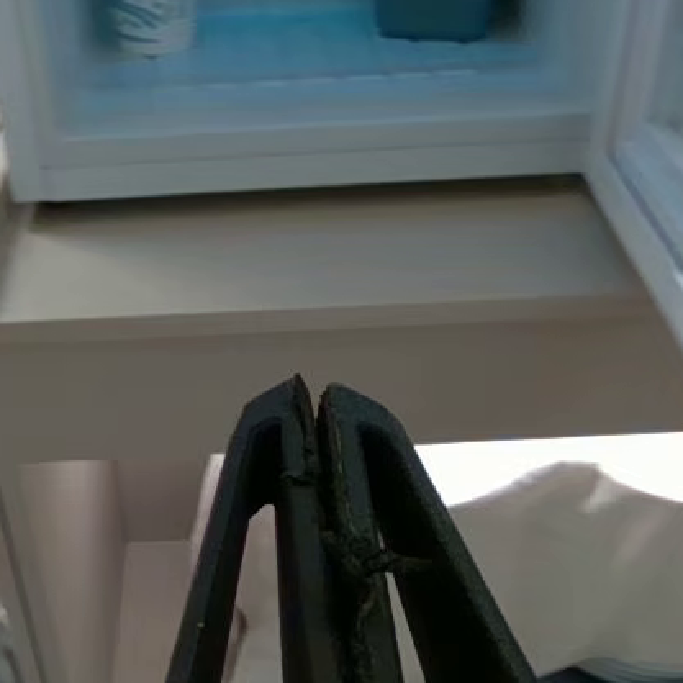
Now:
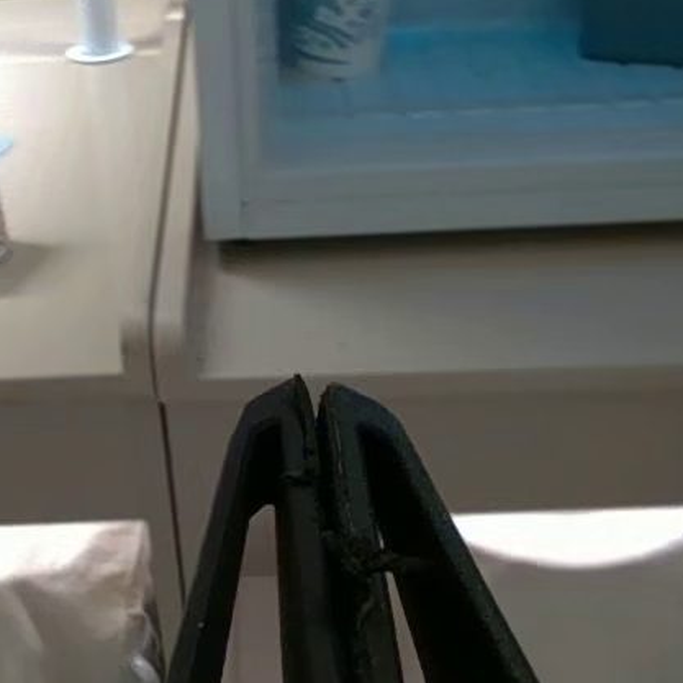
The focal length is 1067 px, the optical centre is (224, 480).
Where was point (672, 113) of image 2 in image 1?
[444, 84]
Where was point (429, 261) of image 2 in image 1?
[218, 220]
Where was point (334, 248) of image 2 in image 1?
[135, 209]
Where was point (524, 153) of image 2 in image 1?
[300, 120]
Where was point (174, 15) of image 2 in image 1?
hidden
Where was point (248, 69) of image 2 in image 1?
[35, 44]
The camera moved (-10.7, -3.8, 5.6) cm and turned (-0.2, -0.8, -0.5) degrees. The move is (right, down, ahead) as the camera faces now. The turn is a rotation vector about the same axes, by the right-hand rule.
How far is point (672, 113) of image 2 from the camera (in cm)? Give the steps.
Match in image 1: (444, 84)
Lens distortion: small
Without the rotation = (444, 84) rotated by (0.2, 0.8, 0.5) degrees = (463, 81)
Parallax in x = 463 - 672 = -209 px
Pixels from centre = 463 - 224 = 239 px
Depth = (focal length * move right - pixels from centre * move ahead) / parallax = (1067 * (-10.7) - 239 * 5.6) / (-209) = (-11416.9 - 1338.4) / (-209) = -12755.3 / (-209) = 61.0 cm
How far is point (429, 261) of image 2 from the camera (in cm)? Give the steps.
Match in image 1: (218, 220)
Lens distortion: small
Without the rotation = (218, 220) rotated by (0.2, 0.8, 0.5) degrees = (235, 216)
Parallax in x = 235 - 429 = -194 px
Pixels from centre = 235 - 224 = 11 px
Depth = (focal length * move right - pixels from centre * move ahead) / parallax = (1067 * (-10.7) - 11 * 5.6) / (-194) = (-11416.9 - 61.6) / (-194) = -11478.5 / (-194) = 59.2 cm
